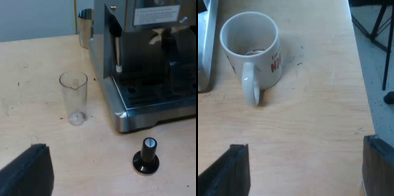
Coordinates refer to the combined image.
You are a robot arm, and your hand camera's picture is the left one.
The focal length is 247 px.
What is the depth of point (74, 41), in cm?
75.6
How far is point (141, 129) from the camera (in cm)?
52.7
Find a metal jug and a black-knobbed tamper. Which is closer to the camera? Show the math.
Metal jug: pixel (84, 26), depth ≈ 67.8 cm
Black-knobbed tamper: pixel (146, 157), depth ≈ 43.5 cm
Depths: 43.5 < 67.8
Answer: black-knobbed tamper
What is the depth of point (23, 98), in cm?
57.2
